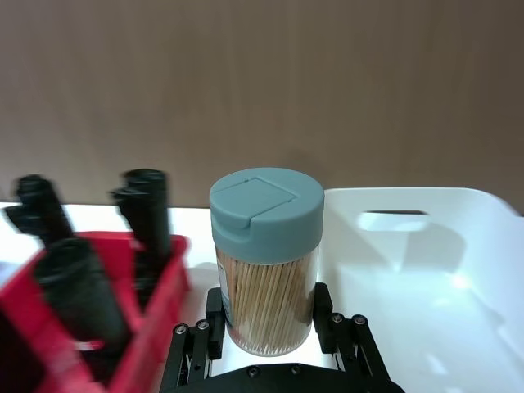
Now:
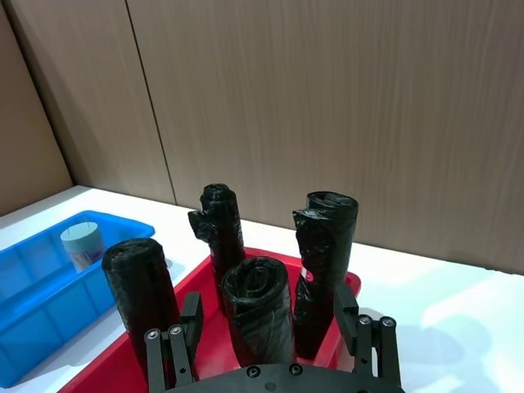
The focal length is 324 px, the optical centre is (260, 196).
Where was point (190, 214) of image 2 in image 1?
[7, 209]
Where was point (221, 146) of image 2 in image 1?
[46, 132]
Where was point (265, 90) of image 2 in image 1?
[81, 70]
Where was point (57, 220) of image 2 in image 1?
out of view
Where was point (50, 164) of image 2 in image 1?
out of view
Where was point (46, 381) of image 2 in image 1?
out of view
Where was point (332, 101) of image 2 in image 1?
[151, 80]
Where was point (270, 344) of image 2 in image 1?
[87, 309]
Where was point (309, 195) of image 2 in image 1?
[127, 175]
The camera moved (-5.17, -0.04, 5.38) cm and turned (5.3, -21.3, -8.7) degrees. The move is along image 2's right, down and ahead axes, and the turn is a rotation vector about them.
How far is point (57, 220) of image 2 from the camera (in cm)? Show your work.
Match in image 1: out of view, so can't triangulate
Depth ≈ 69.6 cm
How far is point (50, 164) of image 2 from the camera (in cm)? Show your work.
Match in image 1: out of view, so can't triangulate
Depth ≈ 82.1 cm
